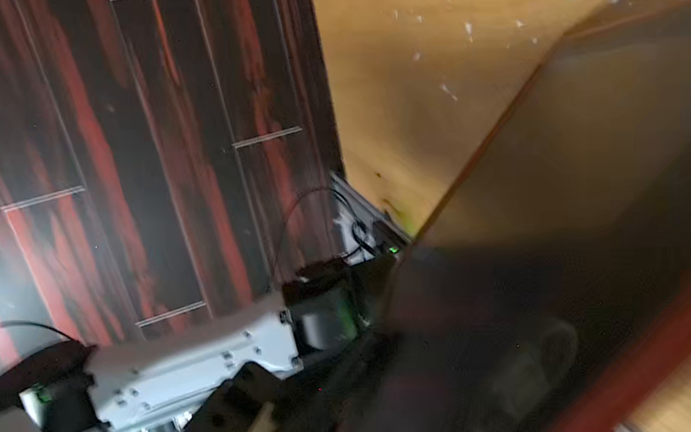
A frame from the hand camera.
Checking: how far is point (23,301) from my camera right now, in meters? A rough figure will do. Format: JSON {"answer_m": 0.74}
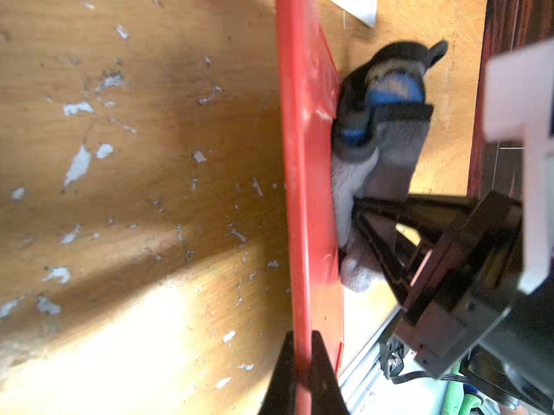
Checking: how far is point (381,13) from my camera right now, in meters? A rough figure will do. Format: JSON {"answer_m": 0.19}
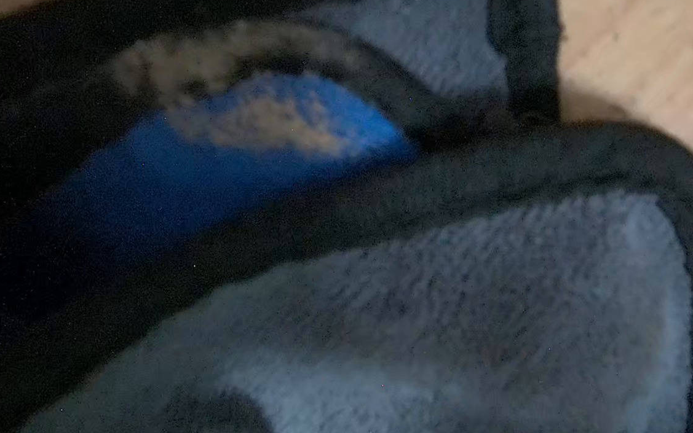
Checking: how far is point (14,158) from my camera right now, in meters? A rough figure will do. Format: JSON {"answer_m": 0.08}
